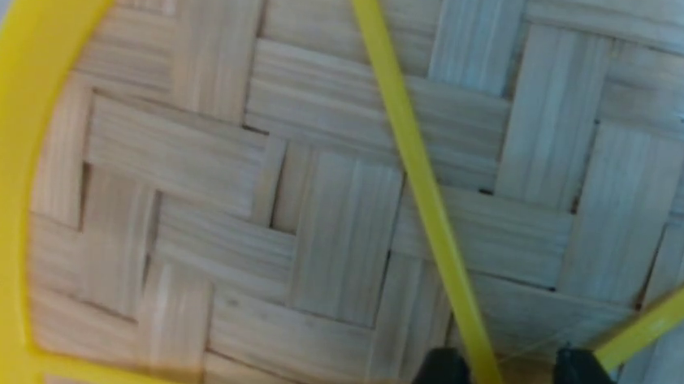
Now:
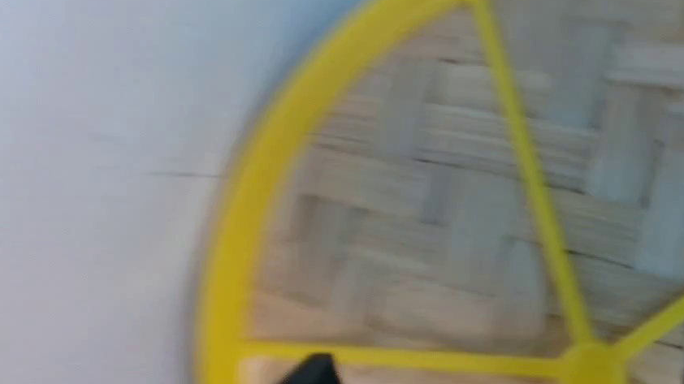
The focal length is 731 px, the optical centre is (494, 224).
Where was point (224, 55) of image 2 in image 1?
out of view
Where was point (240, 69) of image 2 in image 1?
out of view
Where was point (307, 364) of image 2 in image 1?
on the gripper
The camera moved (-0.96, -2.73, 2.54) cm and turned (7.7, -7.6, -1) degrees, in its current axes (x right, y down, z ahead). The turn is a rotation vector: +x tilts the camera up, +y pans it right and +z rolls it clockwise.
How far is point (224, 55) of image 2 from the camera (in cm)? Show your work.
Match in image 1: out of view, so can't triangulate
Depth ≈ 19.9 cm
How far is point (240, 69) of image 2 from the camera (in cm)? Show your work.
Match in image 1: out of view, so can't triangulate
Depth ≈ 20.5 cm
